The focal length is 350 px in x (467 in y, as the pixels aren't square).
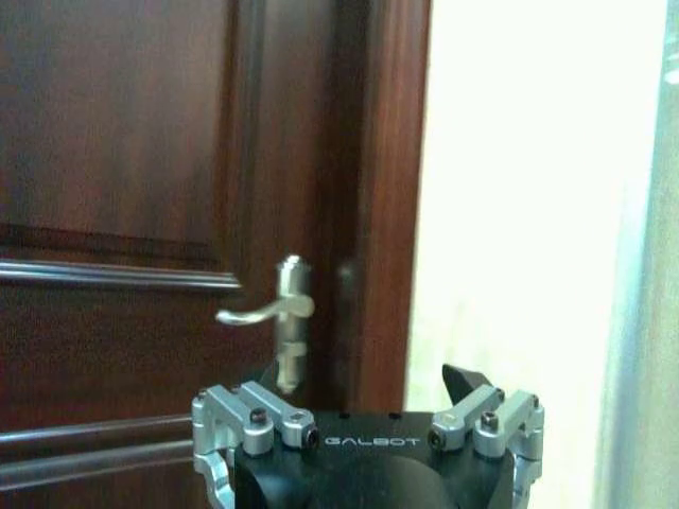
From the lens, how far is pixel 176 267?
45.8 cm

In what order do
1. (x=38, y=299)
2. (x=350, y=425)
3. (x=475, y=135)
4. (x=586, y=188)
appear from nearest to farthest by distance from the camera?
(x=350, y=425), (x=38, y=299), (x=475, y=135), (x=586, y=188)

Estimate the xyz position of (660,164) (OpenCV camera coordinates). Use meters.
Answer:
(0.616, -0.139, 0.671)

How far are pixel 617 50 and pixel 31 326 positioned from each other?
978 millimetres

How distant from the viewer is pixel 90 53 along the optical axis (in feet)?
1.36

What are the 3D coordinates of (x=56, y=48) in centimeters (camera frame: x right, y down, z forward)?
(-33.7, -18.6, 40.4)

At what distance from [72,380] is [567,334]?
0.76m

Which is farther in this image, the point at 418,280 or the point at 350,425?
the point at 418,280

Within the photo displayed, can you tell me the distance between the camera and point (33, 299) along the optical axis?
0.40 metres

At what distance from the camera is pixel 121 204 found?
1.416 feet

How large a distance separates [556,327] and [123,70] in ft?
2.40

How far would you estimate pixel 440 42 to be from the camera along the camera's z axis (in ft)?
1.57

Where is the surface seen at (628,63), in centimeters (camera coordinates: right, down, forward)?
(54.9, -28.5, 66.6)

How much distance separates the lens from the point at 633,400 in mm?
675

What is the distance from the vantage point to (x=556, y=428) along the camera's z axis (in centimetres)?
63.4

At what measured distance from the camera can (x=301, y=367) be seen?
0.51 m

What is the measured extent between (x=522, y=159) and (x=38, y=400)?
2.311 feet

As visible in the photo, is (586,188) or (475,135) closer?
(475,135)

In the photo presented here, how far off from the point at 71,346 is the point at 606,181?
0.88 m

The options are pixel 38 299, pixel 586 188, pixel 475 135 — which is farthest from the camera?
pixel 586 188

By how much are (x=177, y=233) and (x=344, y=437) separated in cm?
39.9

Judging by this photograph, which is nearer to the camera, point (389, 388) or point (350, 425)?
point (350, 425)

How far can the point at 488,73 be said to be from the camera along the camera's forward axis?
1.697 feet
